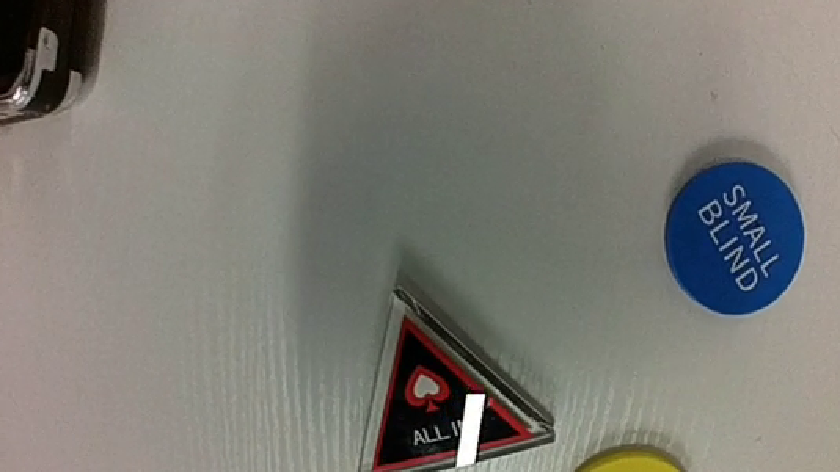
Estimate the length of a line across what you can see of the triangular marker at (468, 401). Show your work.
Actual size ≈ 5.7 cm
Edges: (376, 385), (546, 416)
Apparent size = sqrt((546 - 376)^2 + (416 - 385)^2) = 173 px
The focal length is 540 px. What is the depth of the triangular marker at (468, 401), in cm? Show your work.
Depth = focal length * actual size / apparent size = 540 * 5.7 / 173 = 17.8 cm
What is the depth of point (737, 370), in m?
0.174
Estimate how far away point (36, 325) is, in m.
0.175
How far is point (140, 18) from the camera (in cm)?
15.5
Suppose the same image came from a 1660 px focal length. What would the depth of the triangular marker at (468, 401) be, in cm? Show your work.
Depth = focal length * actual size / apparent size = 1660 * 5.7 / 173 = 54.7 cm
